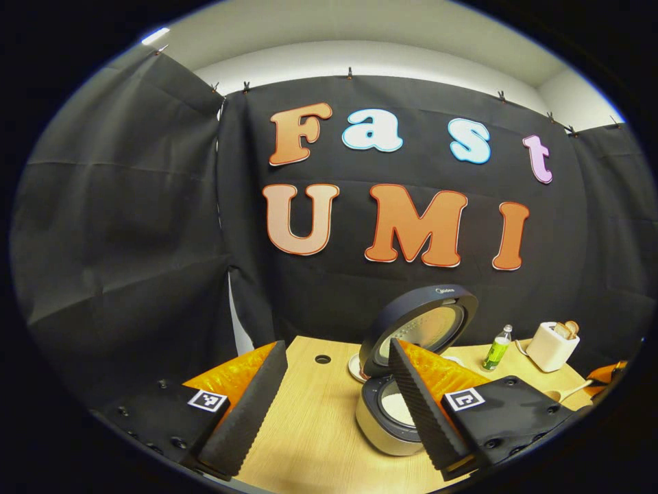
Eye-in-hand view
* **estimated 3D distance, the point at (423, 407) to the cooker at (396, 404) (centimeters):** 43.5
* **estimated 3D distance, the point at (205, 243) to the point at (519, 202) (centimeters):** 137.7
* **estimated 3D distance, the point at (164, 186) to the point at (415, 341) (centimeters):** 93.9
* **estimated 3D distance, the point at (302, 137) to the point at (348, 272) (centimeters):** 67.4
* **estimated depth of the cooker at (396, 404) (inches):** 13.7
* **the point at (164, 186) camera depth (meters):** 0.606
